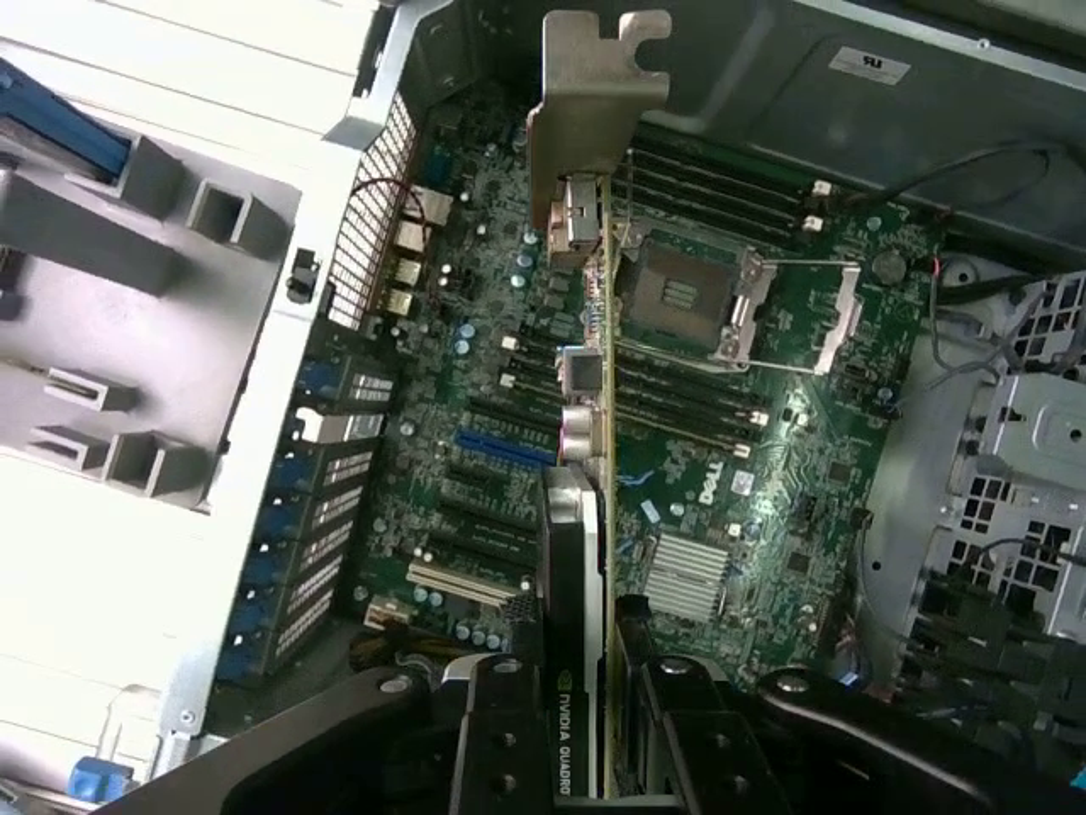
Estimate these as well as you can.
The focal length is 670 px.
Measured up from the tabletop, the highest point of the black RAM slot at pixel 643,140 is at 18 millimeters.
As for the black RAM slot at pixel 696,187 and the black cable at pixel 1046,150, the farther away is the black RAM slot.
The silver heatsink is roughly 44 millimeters across.
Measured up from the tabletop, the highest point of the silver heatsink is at 21 millimeters.
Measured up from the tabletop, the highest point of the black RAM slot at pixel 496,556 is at 23 millimeters.
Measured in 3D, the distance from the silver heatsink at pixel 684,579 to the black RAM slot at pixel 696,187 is 230 millimeters.
